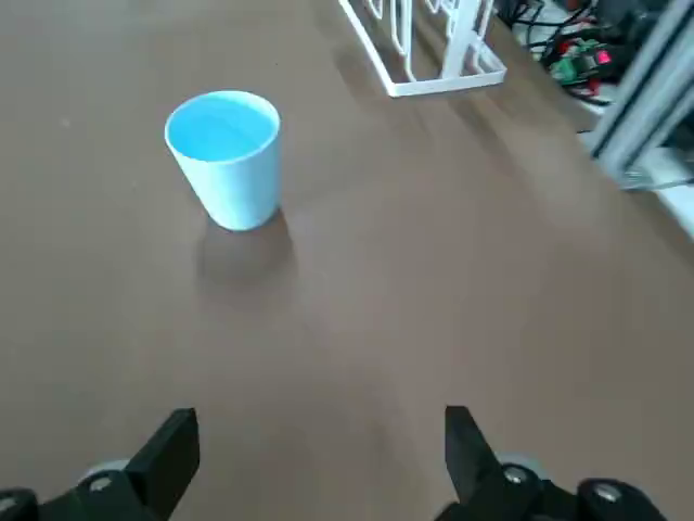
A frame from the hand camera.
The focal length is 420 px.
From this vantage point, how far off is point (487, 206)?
0.355 m

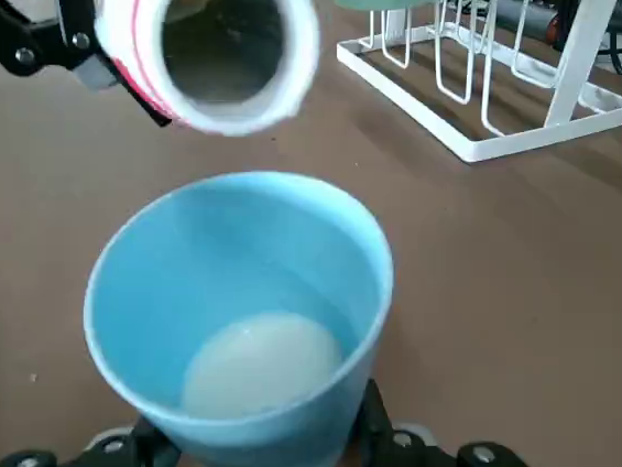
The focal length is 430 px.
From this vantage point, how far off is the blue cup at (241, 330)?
0.157 m

